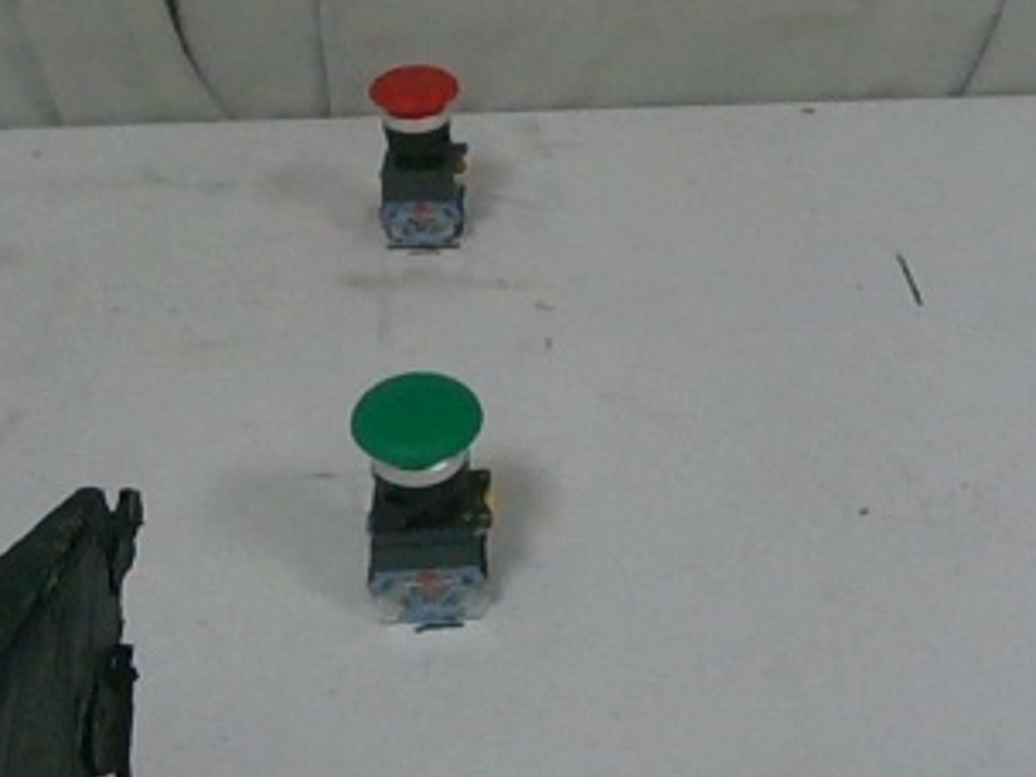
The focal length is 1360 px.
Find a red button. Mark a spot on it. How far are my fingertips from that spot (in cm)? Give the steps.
Where the fingertips would meet: at (620, 495), depth ≈ 10.0 cm
Red button: at (410, 90), depth ≈ 57.5 cm
Ahead = object depth − fingertip depth = 57.5 − 10.0 = 47.5 cm
Right of the fingertips ≈ -5.1 cm
Down from the fingertips ≈ -6.5 cm
Straight-line distance = √(ahead² + right² + down²) = √(47.5² + (-5.1)² + (-6.5)²) = 48.2 cm
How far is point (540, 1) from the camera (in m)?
0.66
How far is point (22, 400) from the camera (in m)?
0.52
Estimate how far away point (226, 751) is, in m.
0.39
